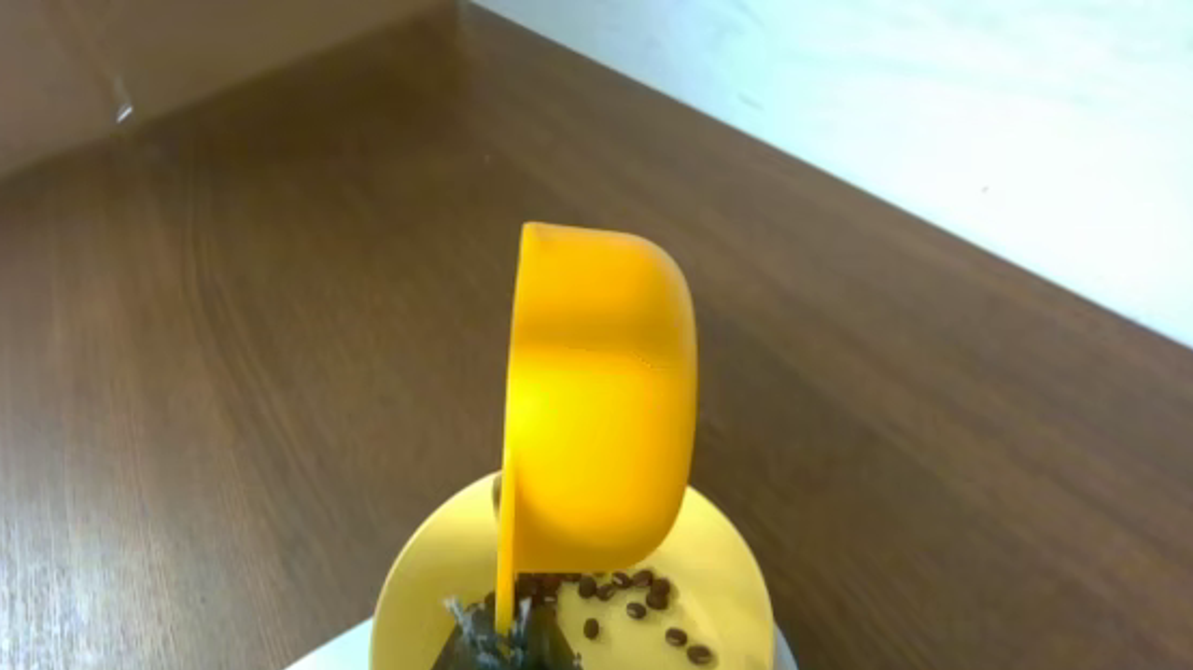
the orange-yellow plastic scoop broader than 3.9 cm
no

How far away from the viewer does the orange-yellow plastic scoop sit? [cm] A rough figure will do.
about 10 cm

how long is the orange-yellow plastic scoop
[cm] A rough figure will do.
about 5 cm

